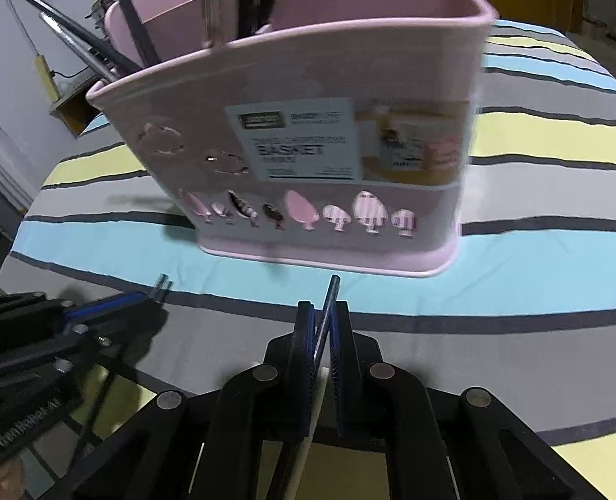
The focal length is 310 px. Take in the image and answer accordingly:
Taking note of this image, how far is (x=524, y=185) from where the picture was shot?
0.453 ft

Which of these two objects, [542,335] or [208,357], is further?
[208,357]

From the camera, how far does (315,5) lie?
0.271ft

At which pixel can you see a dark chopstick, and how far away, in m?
(332, 294), 0.132 m

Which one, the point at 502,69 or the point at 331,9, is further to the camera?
the point at 502,69

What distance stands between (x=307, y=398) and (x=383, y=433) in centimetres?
2.2

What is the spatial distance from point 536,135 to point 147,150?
224 mm

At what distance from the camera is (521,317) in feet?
0.352

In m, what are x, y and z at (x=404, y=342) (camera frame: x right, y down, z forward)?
(0.039, 0.039, 0.119)

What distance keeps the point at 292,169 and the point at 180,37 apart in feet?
0.270

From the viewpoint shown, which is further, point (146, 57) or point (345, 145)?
point (146, 57)

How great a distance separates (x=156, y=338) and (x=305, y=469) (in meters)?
0.102

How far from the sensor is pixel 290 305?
141 mm

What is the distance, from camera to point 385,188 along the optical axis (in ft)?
0.322

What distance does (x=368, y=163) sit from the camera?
9.0 cm

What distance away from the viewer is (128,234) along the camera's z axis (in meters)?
0.198

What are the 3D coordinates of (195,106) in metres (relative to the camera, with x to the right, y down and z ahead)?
(-0.035, -0.044, 0.084)

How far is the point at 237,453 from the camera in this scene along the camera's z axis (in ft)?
0.176
